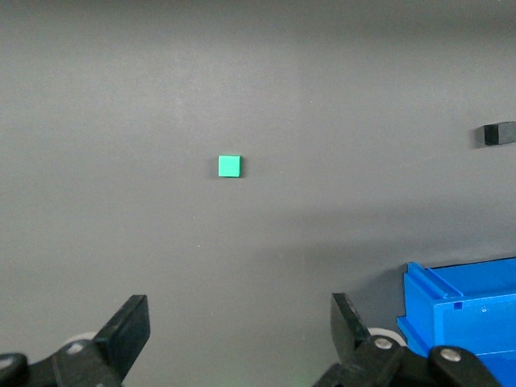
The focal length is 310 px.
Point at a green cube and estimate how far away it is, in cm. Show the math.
Position in the image: (230, 166)
Endpoints: (218, 166), (241, 166)
Apparent size = 241 − 218 = 23 px
Actual size ≈ 4.0 cm
Distance = focal length × actual size ÷ apparent size = 310 × 4.0 ÷ 23 = 53.9 cm
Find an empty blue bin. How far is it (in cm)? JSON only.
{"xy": [467, 314], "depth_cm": 62.0}
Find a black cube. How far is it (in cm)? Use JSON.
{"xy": [499, 133], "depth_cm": 53.1}
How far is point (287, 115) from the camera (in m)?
0.556
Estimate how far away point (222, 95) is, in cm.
55.0
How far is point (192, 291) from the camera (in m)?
0.623
